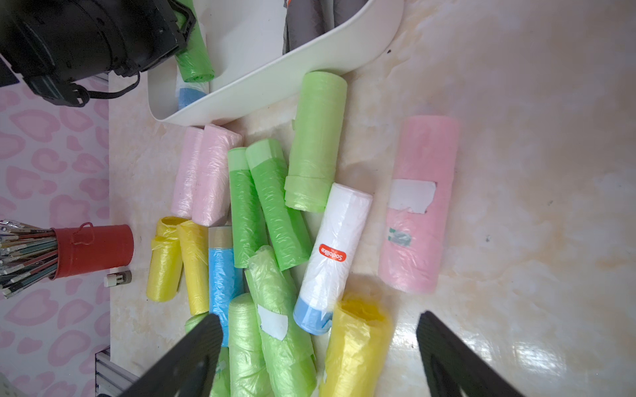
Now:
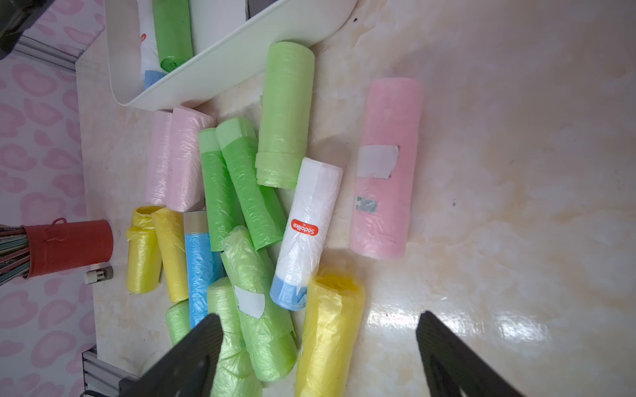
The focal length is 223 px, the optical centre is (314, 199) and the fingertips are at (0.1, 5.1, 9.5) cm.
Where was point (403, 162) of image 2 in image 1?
[439, 198]
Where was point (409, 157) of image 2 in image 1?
[445, 194]
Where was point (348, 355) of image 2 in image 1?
[373, 386]
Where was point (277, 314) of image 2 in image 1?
[299, 337]
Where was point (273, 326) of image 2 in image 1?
[295, 348]
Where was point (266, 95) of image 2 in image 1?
[298, 121]
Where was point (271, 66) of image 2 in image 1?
[304, 94]
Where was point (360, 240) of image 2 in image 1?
[392, 273]
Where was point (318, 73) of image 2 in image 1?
[350, 100]
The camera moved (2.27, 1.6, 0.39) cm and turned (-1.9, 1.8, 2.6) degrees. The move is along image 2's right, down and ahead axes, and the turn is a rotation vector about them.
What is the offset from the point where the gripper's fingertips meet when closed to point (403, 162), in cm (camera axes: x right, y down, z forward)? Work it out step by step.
Match in image 1: (439, 198)
Lens distortion: small
Without the rotation = (439, 198) rotated by (1.9, -1.8, -2.6) degrees = (430, 185)
Disparity in x = 430 - 403 = 27 px
Pixels from centre = 430 - 314 = 116 px
Depth = (focal length * move right - pixels from centre * move ahead) / disparity = (223 * 2.27 - 116 * 0.39) / 27 = (506.21 - 45.24) / 27 = 460.97 / 27 = 17.1 cm
Right of the camera ≈ 6.8 cm
Down from the camera ≈ -2.6 cm
From the fingertips = (right, down, depth) - fingertips = (6.8, -2.6, 17.1) - (0.1, 5.1, 9.5) = (6.7, -7.7, 7.6) cm
Between the fingers? no
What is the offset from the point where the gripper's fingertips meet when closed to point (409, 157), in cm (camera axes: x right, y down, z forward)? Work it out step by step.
Match in image 1: (445, 194)
Lens distortion: small
Without the rotation = (445, 194) rotated by (1.9, -1.8, -2.6) degrees = (435, 181)
Disparity in x = 435 - 409 = 26 px
Pixels from centre = 435 - 314 = 121 px
Depth = (focal length * move right - pixels from centre * move ahead) / disparity = (223 * 2.27 - 121 * 0.39) / 26 = (506.21 - 47.19) / 26 = 459.02 / 26 = 17.7 cm
Right of the camera ≈ 7.5 cm
Down from the camera ≈ -3.1 cm
From the fingertips = (right, down, depth) - fingertips = (7.5, -3.1, 17.7) - (0.1, 5.1, 9.5) = (7.4, -8.2, 8.2) cm
Between the fingers? no
